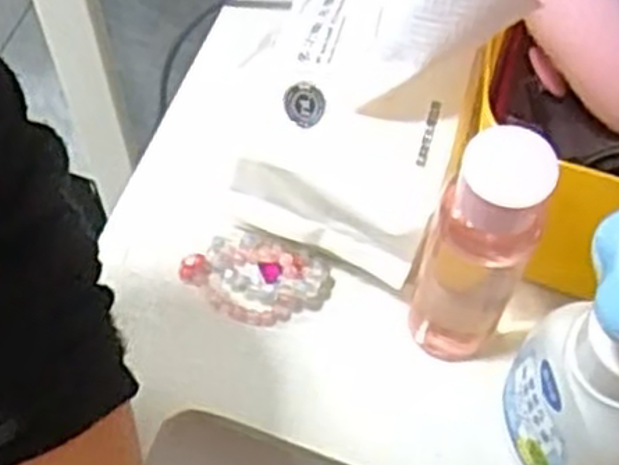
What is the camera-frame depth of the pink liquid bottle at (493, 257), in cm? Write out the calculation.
Opposite edges: (524, 128), (437, 359)
Actual size parallel to the image plane ≈ 11.5 cm
Apparent size = √((524 − 437)² + (359 − 128)²) = 247 px
Focal length ≈ 980 px
Depth = focal length × actual size ÷ apparent size = 980 × 11.5 ÷ 247 = 45.6 cm
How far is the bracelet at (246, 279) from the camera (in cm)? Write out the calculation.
Opposite edges: (185, 257), (325, 302)
Actual size parallel to the image plane ≈ 7.9 cm
Apparent size = √((325 − 185)² + (302 − 257)²) = 147 px
Depth = focal length × actual size ÷ apparent size = 980 × 7.9 ÷ 147 = 52.7 cm
